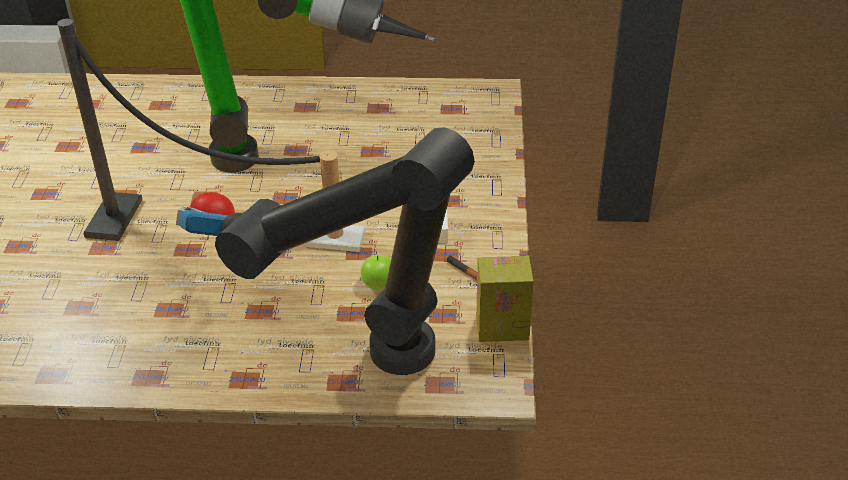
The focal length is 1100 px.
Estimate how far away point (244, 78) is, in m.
2.371
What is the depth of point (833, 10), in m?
4.369
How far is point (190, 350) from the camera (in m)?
1.759
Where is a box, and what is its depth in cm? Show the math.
Location: (504, 298)
Edges: (505, 256), (505, 340)
Apparent size = 340 - 256 = 84 px
Actual size ~ 14.0 cm
Distance from the camera = focal length * actual size / apparent size = 1100 * 14.0 / 84 = 183.3 cm
